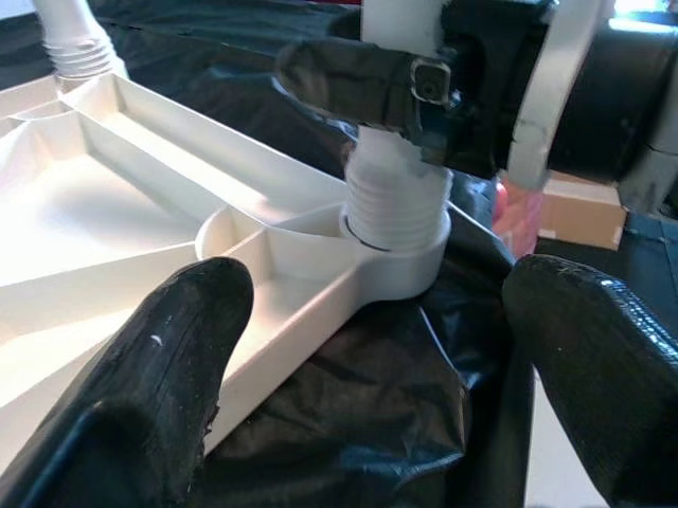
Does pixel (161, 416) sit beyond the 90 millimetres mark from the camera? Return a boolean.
False
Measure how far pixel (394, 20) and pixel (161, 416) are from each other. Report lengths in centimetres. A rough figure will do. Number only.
13
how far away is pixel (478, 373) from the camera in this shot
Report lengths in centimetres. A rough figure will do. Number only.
18
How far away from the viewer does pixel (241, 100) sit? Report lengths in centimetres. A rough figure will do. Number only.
34
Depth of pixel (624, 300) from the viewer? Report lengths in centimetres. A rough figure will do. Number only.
7
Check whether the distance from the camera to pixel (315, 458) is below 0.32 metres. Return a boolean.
True
